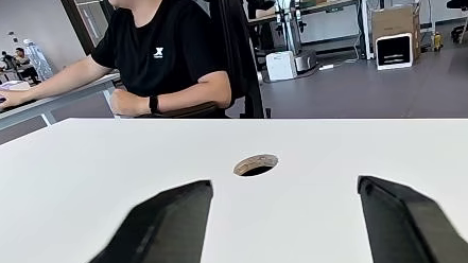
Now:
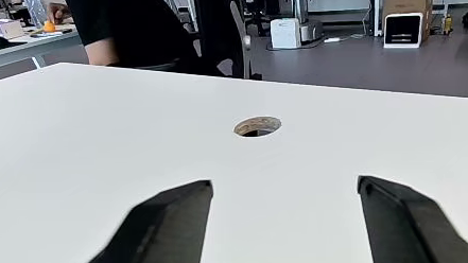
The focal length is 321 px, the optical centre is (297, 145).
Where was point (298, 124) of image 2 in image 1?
[295, 158]
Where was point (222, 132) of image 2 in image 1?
[222, 171]
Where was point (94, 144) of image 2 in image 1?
[105, 196]
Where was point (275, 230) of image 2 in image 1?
out of view
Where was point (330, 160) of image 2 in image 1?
[326, 190]
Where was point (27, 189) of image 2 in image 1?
[43, 245]
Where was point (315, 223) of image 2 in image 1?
[315, 253]
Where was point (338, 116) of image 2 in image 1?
[331, 146]
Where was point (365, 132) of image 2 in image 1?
[358, 159]
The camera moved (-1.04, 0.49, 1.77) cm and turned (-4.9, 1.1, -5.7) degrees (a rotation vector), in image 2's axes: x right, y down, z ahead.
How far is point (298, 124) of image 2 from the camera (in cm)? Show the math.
Same point in image 1: (295, 158)
Lens distortion: small
With the camera's turn undone = (295, 158) rotated by (4.9, -1.1, 5.7) degrees = (289, 130)
Shift in x = 289 − 298 = -9 px, too small to triangulate
Depth ≈ 33.6 cm
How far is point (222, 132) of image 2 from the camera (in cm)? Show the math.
Same point in image 1: (222, 171)
Lens distortion: small
With the camera's turn undone = (222, 171) rotated by (4.9, -1.1, 5.7) degrees = (215, 136)
Shift in x = 215 − 222 = -7 px, too small to triangulate
Depth ≈ 34.4 cm
